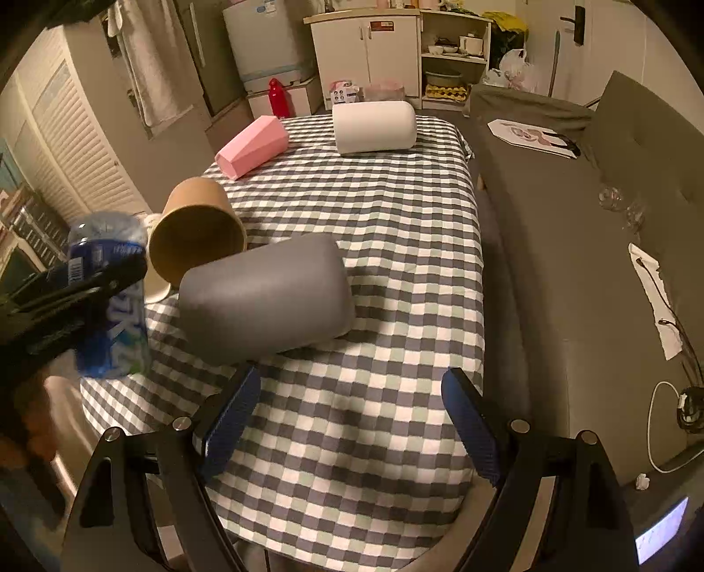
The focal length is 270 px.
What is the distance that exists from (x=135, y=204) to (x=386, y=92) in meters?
1.556

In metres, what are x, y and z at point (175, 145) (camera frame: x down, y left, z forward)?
(-0.783, 0.920, 1.028)

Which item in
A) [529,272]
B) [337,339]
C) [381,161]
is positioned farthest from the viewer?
[529,272]

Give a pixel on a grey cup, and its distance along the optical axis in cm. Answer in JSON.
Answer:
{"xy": [264, 298], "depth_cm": 14.3}

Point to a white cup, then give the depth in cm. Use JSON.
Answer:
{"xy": [374, 126], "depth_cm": 28.0}

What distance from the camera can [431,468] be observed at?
133 millimetres

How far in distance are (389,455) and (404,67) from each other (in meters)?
2.015

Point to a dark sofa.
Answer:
(594, 220)

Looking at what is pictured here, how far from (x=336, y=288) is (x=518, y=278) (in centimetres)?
52.9

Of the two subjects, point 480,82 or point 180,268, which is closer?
point 180,268

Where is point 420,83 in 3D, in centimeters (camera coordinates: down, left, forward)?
(-144.1, -46.2, 138.2)

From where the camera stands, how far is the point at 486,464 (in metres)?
0.065

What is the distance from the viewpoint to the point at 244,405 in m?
0.091

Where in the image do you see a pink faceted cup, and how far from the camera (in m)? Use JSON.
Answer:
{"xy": [252, 147], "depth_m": 0.303}

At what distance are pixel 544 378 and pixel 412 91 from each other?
6.182 feet

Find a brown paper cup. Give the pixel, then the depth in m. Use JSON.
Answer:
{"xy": [192, 234], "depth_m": 0.239}

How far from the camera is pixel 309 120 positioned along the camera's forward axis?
42.3cm

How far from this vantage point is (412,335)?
0.182 metres

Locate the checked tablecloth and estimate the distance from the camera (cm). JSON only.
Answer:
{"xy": [374, 211], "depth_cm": 25.4}

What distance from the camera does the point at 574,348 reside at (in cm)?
35.0

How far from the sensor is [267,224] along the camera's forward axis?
0.266m

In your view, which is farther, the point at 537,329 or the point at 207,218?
the point at 537,329

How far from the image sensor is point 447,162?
29.6cm
